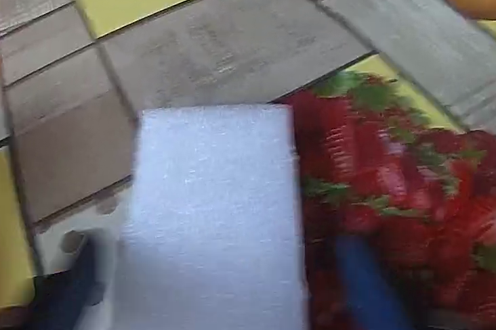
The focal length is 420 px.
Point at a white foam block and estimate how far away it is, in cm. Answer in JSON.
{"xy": [211, 294], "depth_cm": 9.9}
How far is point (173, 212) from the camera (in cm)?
11.5
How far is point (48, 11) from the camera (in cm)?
22.6
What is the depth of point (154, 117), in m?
0.137
